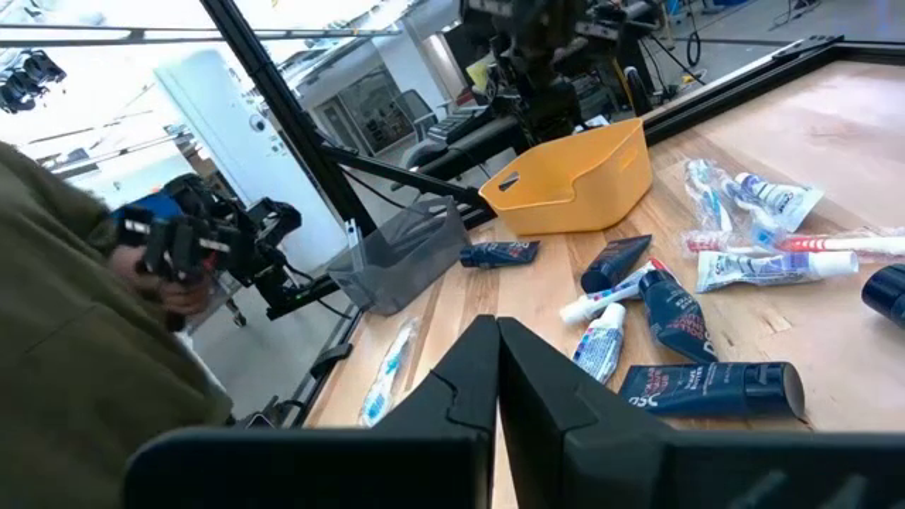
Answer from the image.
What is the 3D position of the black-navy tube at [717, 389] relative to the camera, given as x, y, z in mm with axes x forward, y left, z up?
(250, -145, -73)

